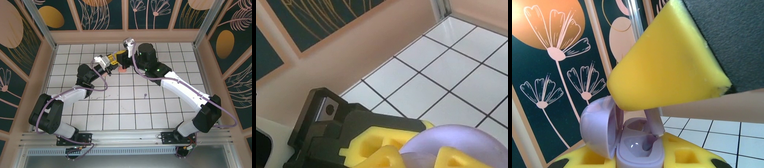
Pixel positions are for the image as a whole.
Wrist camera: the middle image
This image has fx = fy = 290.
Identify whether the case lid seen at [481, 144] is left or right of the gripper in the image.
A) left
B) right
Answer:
B
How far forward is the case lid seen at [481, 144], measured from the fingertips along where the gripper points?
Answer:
7 millimeters
